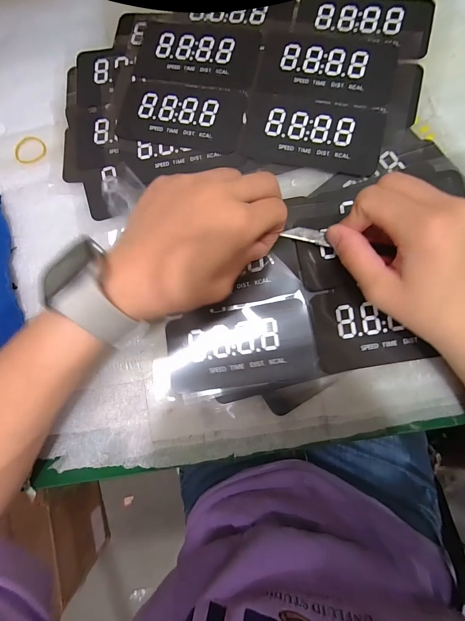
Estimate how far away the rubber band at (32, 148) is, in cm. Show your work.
Endpoints: (14, 150), (47, 150)
Real span: about 3.1 cm
Apparent span = 47 - 14 = 33 px
Focal length: about 290 px
Depth = focal length * real span / apparent span = 290 * 3.1 / 33 = 27.2 cm
